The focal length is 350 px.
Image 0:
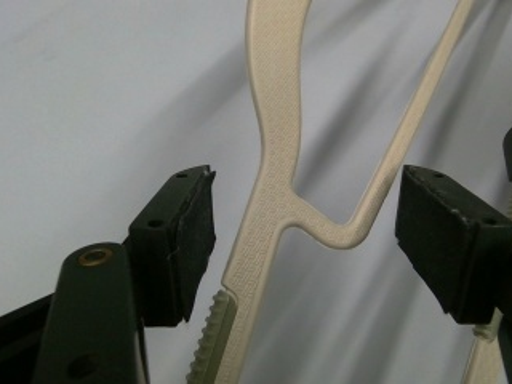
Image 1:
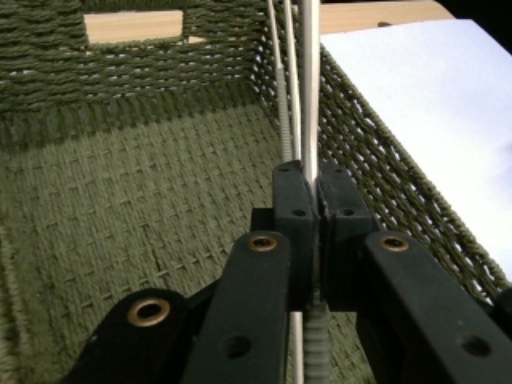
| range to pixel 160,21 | 17.7 in |
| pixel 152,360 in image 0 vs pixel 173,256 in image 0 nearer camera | pixel 173,256 in image 0 |
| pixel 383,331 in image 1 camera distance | 2.8 in |
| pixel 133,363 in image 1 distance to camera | 2.0 in |
